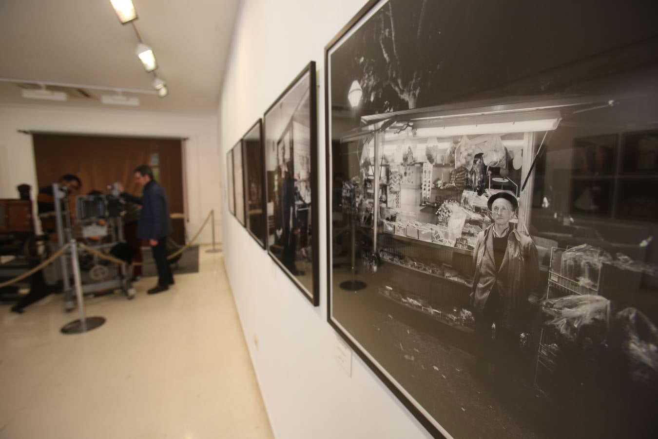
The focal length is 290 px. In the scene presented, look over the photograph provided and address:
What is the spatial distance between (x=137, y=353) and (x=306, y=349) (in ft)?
9.41

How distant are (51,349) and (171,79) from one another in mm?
4436

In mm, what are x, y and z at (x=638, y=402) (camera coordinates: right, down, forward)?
(299, 177, 279)

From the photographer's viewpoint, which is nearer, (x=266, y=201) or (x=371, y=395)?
(x=371, y=395)

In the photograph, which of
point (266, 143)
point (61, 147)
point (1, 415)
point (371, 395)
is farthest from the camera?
point (61, 147)

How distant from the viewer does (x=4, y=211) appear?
13.5ft

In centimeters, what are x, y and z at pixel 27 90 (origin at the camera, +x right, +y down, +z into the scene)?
(-556, -237, 532)

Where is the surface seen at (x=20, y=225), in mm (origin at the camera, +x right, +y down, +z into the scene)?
(-4544, 90, 4246)

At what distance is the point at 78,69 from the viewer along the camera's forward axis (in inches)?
184

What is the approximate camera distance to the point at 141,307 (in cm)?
436

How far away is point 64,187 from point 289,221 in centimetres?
448

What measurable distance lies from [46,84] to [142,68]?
2144mm

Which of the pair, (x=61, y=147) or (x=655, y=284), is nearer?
(x=655, y=284)

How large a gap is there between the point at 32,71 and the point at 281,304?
6.22 metres

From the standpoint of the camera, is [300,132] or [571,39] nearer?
[571,39]

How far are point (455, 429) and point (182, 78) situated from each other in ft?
20.3

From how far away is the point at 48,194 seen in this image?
15.7 ft

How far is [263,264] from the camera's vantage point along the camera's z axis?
7.31 ft

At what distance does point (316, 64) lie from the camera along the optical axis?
1.09 meters

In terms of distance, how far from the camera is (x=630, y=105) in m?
0.27

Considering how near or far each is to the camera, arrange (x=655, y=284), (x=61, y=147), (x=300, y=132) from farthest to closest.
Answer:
(x=61, y=147), (x=300, y=132), (x=655, y=284)

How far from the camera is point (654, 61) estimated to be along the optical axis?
249 millimetres

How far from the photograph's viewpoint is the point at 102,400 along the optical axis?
251cm
